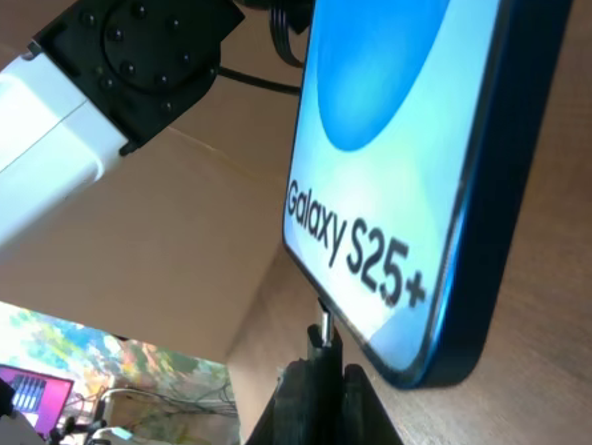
From the lens, the surface at x=140, y=389 is about 240cm away.
The estimated depth of the surface at x=101, y=176 from the camera is 21cm.
Along the depth axis, the surface at x=246, y=391 lies beyond the surface at x=309, y=411 by 69cm.
The camera is separated from the surface at x=403, y=28 by 6cm.
Along the camera's viewing axis, the surface at x=262, y=343 is 78cm out.
In camera coordinates, the surface at x=112, y=435 has a depth of 197cm.
The straight-line distance between the surface at x=101, y=176 and the surface at x=403, y=28 is 19cm.
